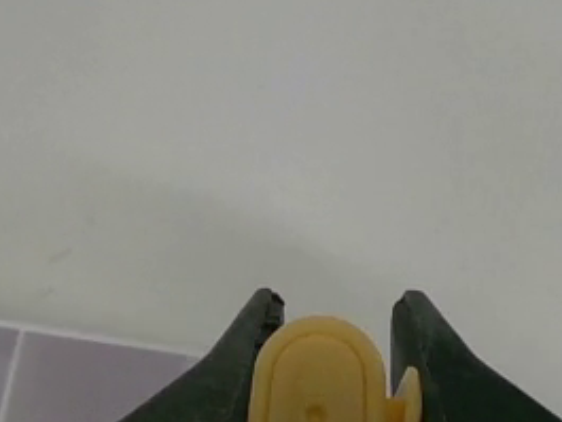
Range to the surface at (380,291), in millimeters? 331
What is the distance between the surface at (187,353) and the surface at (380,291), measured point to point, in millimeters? 107
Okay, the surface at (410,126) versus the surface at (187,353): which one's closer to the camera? surface at (187,353)
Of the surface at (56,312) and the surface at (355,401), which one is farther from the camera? surface at (56,312)
